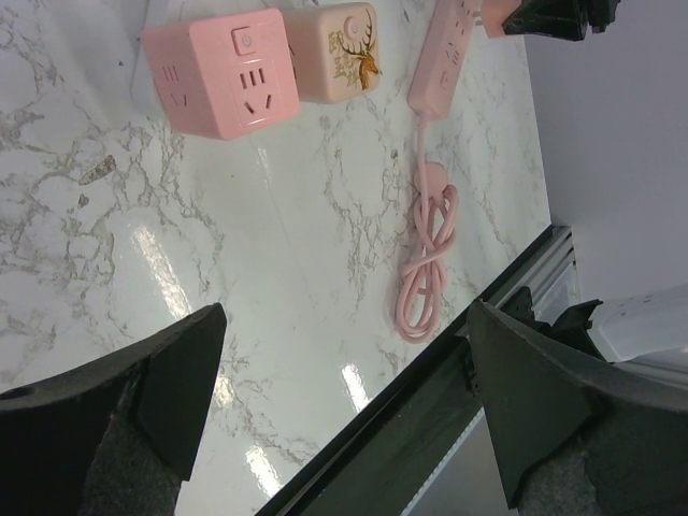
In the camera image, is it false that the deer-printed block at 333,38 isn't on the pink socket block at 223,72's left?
no

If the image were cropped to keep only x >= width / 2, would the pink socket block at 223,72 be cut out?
yes

